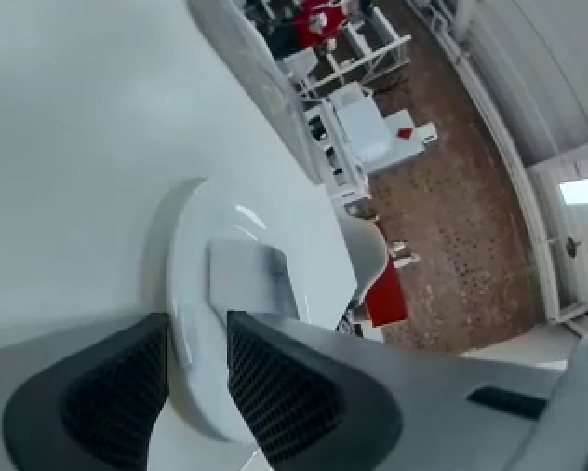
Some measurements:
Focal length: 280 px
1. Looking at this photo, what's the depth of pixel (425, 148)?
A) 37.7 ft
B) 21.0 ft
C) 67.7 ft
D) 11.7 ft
D
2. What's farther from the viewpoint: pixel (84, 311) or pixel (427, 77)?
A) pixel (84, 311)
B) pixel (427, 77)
B
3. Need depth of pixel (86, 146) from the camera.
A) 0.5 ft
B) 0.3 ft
B
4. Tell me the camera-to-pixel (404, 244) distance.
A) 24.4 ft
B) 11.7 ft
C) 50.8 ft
B
